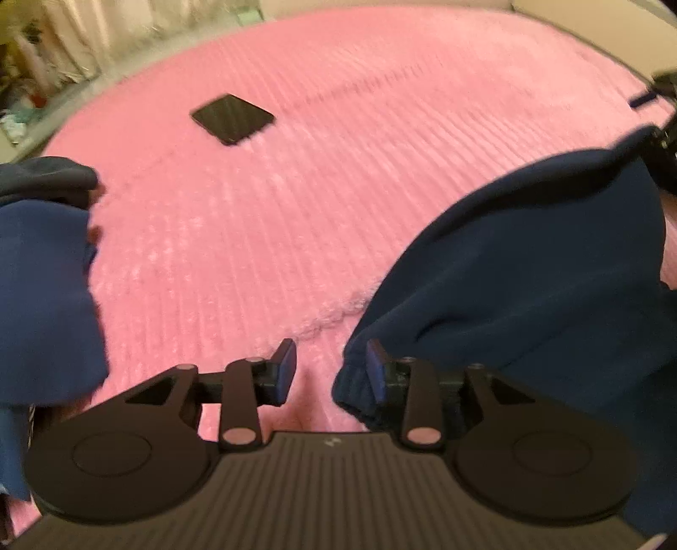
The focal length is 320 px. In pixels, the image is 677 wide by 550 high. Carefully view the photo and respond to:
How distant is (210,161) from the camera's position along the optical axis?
0.344m

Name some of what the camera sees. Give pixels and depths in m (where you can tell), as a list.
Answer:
- black phone [232,118]: 0.391 m
- pink ribbed bedspread [338,169]: 0.300 m
- dark navy garment [529,270]

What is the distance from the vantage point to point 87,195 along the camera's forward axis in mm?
330

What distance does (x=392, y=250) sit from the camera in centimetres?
23.8

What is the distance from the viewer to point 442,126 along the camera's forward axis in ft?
1.064

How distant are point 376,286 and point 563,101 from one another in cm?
47.2

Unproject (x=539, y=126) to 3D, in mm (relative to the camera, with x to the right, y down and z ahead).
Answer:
(275, -185, 315)

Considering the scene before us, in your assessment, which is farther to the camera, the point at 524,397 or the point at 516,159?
the point at 516,159

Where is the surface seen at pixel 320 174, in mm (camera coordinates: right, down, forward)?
(-10, -92, 299)

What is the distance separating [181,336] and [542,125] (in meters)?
0.475

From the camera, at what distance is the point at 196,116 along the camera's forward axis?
422 millimetres

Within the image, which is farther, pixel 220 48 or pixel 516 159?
pixel 220 48

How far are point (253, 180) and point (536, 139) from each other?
1.110 feet

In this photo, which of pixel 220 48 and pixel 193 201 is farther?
pixel 220 48

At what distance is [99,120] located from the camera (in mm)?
575

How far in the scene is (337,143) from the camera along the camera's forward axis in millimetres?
325

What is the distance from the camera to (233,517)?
0.120ft

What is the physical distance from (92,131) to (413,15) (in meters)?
0.946
